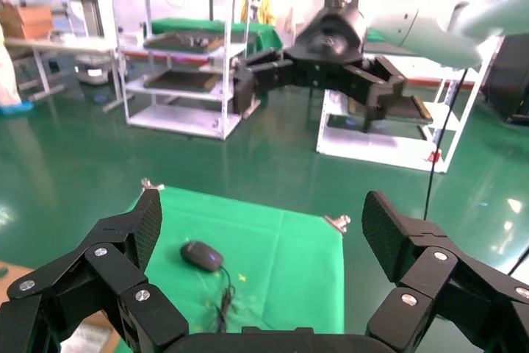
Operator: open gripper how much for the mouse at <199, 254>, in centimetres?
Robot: 5.2 cm.
